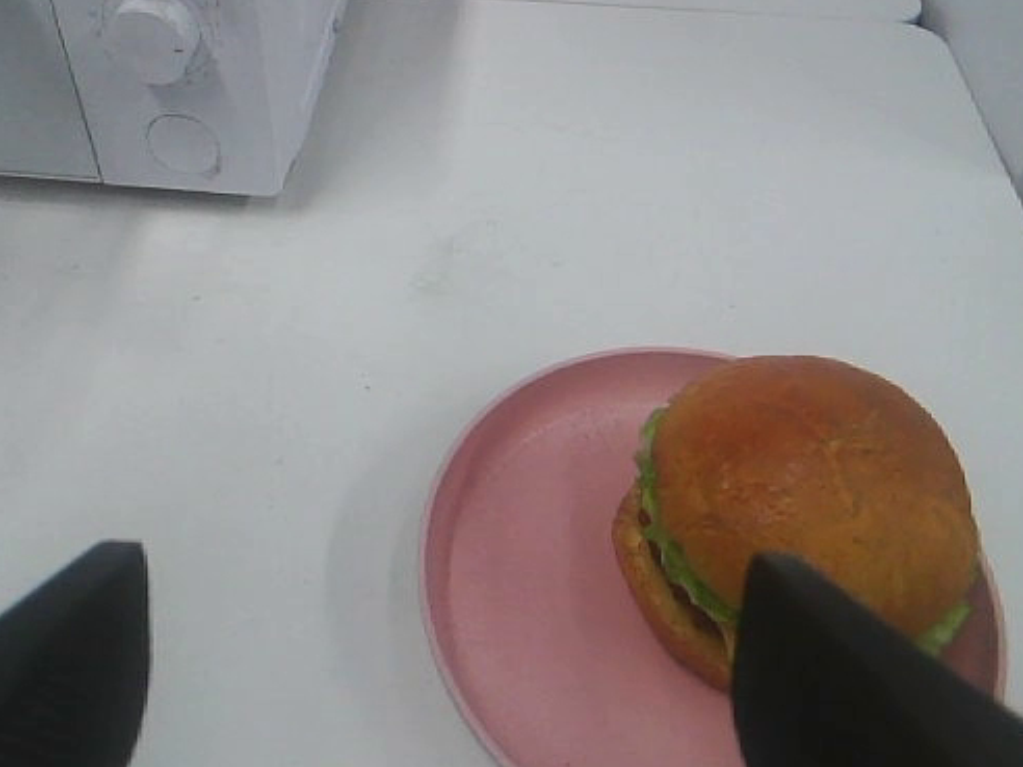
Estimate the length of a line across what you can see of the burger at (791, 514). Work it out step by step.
True size ≈ 11.8 cm
Edge pixels: (614, 543), (967, 487)
Size in the image = √((967 − 614)² + (543 − 487)²) = 357 px
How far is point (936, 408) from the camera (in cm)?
45.6
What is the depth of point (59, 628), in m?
0.092
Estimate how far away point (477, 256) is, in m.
0.518
